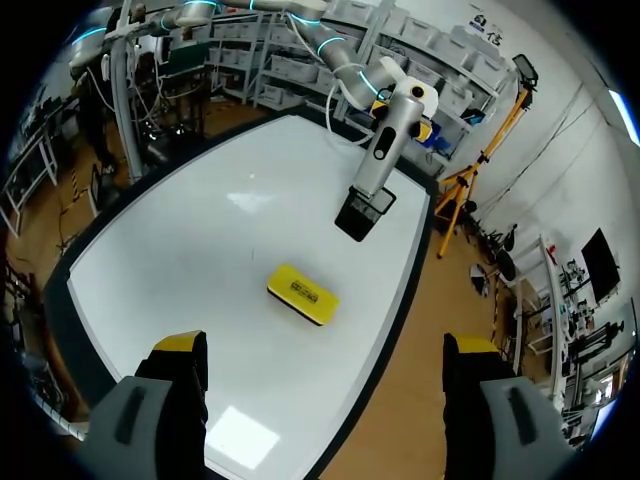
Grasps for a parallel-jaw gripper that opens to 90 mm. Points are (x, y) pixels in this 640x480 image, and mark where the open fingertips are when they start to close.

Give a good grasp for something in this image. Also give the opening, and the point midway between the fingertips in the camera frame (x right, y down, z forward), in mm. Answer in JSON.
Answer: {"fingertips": [[283, 317], [301, 269]], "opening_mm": 89, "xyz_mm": [-51, 76, 328]}

